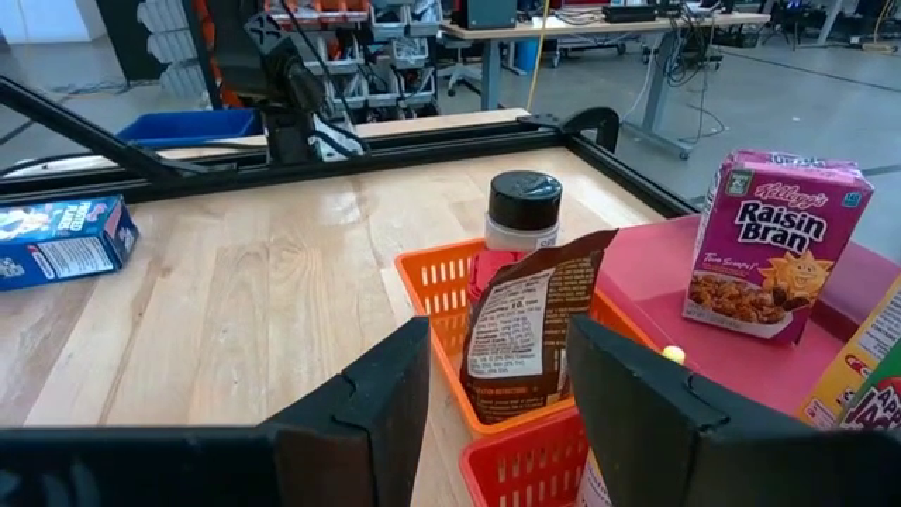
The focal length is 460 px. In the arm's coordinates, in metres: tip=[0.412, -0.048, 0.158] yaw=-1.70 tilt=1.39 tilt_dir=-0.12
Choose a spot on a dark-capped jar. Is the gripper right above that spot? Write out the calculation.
Dark-capped jar: at (523, 211)
Going straight down, the gripper lands: below the picture
Gap right in the picture ≈ 0.029 m
Gap up in the picture ≈ 0.158 m
Picture right, in the arm's axes = (cos(yaw), sin(yaw)) = (cos(-1.70), sin(-1.70)) = (-0.129, -0.992)
Picture up, in the arm's axes = (-sin(yaw), cos(yaw)) = (0.992, -0.129)
Move = gap right * picture right + gap up * picture up = 0.029 * (-0.129, -0.992) + 0.158 * (0.992, -0.129) = (0.153, -0.049) m
Goal = tip + move = (0.412, -0.048) + (0.153, -0.049) = (0.565, -0.097) m
Distance to move = sqrt(0.153^2 + (-0.049)^2) = 0.161 m
Lined up (within 0.02 m)? 0.161 >= 0.02, so no
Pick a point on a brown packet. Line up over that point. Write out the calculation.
Brown packet: at (517, 331)
Going straight down, the gripper lands: below the picture
Gap right in the picture ≈ 0.019 m
Gap up in the picture ≈ 0.091 m
Picture right, in the arm's axes = (cos(yaw), sin(yaw)) = (cos(-1.70), sin(-1.70)) = (-0.129, -0.992)
Picture up, in the arm's axes = (-sin(yaw), cos(yaw)) = (0.992, -0.129)
Move = gap right * picture right + gap up * picture up = 0.019 * (-0.129, -0.992) + 0.091 * (0.992, -0.129) = (0.088, -0.031) m
Goal = tip + move = (0.412, -0.048) + (0.088, -0.031) = (0.500, -0.079) m
Distance to move = sqrt(0.088^2 + (-0.031)^2) = 0.093 m
Lined up to begin with (within 0.02 m)? 0.093 >= 0.02, so no
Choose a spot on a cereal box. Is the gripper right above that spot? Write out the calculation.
Cereal box: at (773, 245)
Going straight down, the gripper lands: below the picture
Gap right in the picture ≈ 0.190 m
Gap up in the picture ≈ 0.165 m
Picture right, in the arm's axes = (cos(yaw), sin(yaw)) = (cos(-1.70), sin(-1.70)) = (-0.129, -0.992)
Picture up, in the arm's axes = (-sin(yaw), cos(yaw)) = (0.992, -0.129)
Move = gap right * picture right + gap up * picture up = 0.190 * (-0.129, -0.992) + 0.165 * (0.992, -0.129) = (0.139, -0.210) m
Goal = tip + move = (0.412, -0.048) + (0.139, -0.210) = (0.551, -0.258) m
Distance to move = sqrt(0.139^2 + (-0.210)^2) = 0.252 m
Lined up (within 0.02 m)? 0.252 >= 0.02, so no
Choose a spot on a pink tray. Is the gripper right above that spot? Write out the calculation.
Pink tray: at (662, 289)
Going straight down, the gripper lands: below the picture
Gap right in the picture ≈ 0.154 m
Gap up in the picture ≈ 0.216 m
Picture right, in the arm's axes = (cos(yaw), sin(yaw)) = (cos(-1.70), sin(-1.70)) = (-0.129, -0.992)
Picture up, in the arm's axes = (-sin(yaw), cos(yaw)) = (0.992, -0.129)
Move = gap right * picture right + gap up * picture up = 0.154 * (-0.129, -0.992) + 0.216 * (0.992, -0.129) = (0.194, -0.181) m
Goal = tip + move = (0.412, -0.048) + (0.194, -0.181) = (0.606, -0.229) m
Distance to move = sqrt(0.194^2 + (-0.181)^2) = 0.265 m
Lined up (within 0.02 m)? 0.265 >= 0.02, so no
